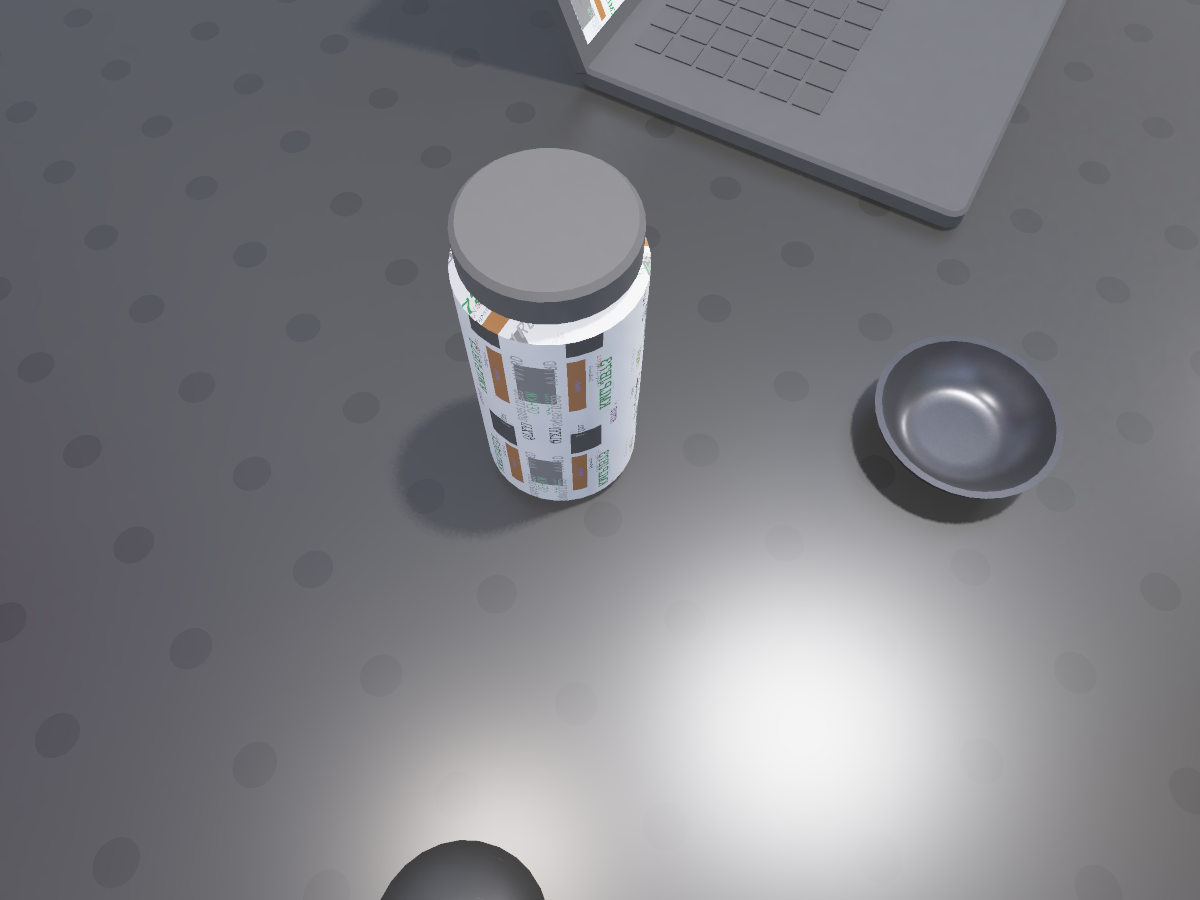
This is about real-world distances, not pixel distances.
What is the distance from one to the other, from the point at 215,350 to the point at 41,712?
0.168m

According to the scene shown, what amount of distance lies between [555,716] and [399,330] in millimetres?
194

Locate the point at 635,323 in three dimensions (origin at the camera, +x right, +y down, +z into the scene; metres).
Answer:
(0.011, -0.040, 0.275)

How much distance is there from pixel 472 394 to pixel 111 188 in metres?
0.231

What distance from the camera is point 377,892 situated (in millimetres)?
304

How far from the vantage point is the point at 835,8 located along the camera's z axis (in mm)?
495

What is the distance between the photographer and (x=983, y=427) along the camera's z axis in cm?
38.4

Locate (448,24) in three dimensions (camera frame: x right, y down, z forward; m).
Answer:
(-0.089, -0.250, 0.506)

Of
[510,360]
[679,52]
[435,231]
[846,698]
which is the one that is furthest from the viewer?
[679,52]

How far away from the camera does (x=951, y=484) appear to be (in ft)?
1.202

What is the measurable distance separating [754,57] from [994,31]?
14.0 centimetres

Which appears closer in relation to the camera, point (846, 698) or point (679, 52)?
point (846, 698)

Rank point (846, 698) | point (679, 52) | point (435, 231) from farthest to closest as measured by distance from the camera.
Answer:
point (679, 52) > point (435, 231) > point (846, 698)

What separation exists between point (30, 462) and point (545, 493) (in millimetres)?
228

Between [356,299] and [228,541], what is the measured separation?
13.0 centimetres

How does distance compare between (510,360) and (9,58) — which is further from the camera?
(9,58)

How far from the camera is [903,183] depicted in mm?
437

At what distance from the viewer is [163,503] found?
0.370 m

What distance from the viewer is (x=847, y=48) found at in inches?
18.95

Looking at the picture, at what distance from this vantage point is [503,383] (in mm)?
287

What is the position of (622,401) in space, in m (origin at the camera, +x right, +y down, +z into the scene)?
(0.008, -0.018, 0.312)

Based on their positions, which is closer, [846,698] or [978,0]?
[846,698]

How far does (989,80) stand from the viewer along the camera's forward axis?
47.1 centimetres
